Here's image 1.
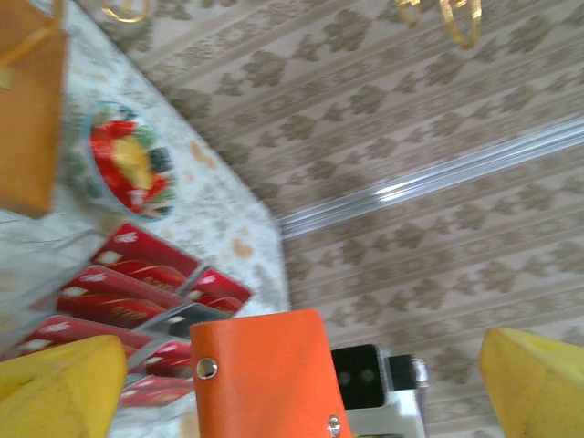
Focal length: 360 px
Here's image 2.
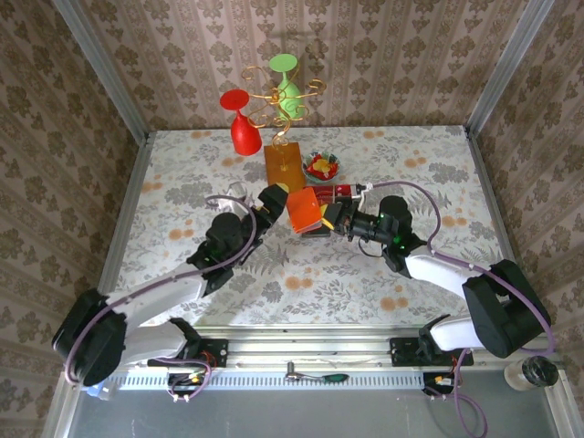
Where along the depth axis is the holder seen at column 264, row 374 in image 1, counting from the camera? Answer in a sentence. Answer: It's about 124 mm away.
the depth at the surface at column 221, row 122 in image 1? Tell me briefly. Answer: Approximately 629 mm.
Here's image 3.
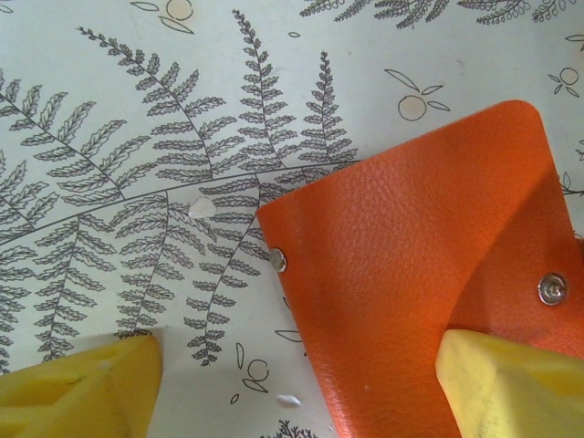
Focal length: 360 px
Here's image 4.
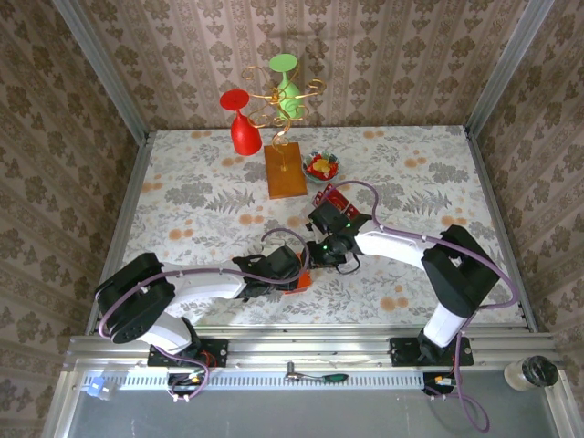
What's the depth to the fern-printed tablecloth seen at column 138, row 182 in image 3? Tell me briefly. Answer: About 98 mm.
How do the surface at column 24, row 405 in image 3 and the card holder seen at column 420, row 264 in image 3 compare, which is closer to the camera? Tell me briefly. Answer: Closer: the surface at column 24, row 405 in image 3
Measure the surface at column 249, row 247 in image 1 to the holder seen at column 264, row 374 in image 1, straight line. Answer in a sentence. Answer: That's roughly 564 mm.
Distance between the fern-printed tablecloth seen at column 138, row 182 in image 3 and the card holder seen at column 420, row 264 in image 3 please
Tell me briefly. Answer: Just about 78 mm.
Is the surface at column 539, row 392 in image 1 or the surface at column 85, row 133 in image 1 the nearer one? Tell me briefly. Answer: the surface at column 539, row 392 in image 1
